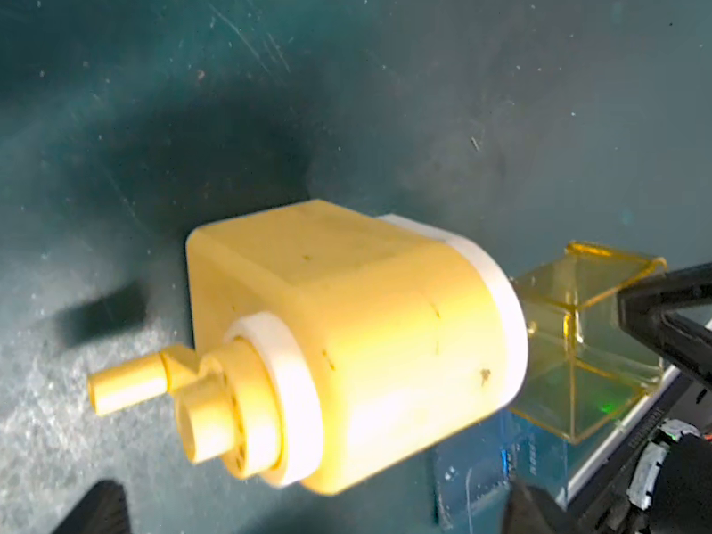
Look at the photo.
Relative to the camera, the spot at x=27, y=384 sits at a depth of 16.5 centimetres.
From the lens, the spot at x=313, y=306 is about 13.1 centimetres away.
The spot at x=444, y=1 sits 21.7 centimetres from the camera.
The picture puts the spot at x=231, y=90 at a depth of 17.7 centimetres.
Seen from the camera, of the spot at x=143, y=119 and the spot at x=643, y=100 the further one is the spot at x=643, y=100.
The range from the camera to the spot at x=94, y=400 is 15.4 centimetres.
